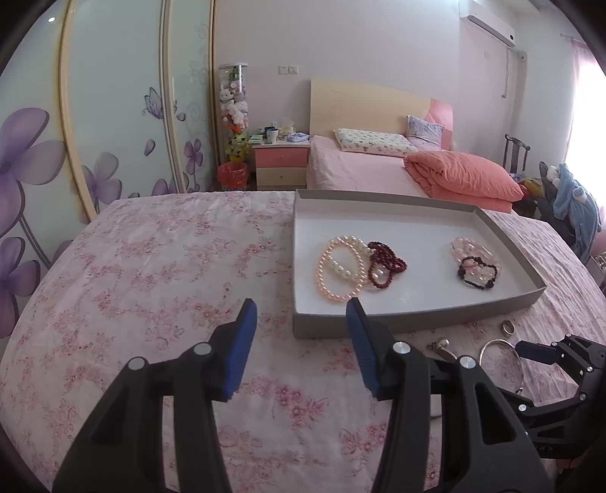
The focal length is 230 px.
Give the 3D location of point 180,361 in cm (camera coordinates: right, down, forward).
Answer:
(-4.1, 3.9, 6.5)

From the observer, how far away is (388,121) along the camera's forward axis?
1.837 meters

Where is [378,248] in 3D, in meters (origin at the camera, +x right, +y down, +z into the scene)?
(0.085, 0.001, 0.249)

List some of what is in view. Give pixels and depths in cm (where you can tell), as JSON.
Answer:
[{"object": "nightstand", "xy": [280, 163], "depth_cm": 182.1}, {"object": "flowered wardrobe", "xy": [76, 133]}, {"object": "pink floral cloth", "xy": [152, 273], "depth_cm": 22.6}, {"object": "grey tray", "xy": [417, 321], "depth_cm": 16.7}, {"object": "bed", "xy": [379, 167], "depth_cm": 140.2}]

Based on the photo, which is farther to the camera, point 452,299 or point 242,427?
point 452,299

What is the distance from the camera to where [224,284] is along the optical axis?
22.3 centimetres

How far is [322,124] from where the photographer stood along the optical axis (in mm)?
1870

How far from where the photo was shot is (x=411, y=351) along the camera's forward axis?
7.0 centimetres

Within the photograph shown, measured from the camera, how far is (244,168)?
1.864 meters

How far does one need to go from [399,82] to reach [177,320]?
2.426 m

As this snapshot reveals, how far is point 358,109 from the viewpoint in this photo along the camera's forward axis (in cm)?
178.7

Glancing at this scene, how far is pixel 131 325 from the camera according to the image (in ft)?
0.558

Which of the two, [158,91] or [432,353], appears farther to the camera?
[158,91]

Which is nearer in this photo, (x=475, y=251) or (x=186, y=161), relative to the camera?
(x=475, y=251)

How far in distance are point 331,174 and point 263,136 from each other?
953 mm

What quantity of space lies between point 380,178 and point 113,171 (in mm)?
1382

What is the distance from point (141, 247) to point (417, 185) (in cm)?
138.7

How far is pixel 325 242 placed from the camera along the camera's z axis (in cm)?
27.9
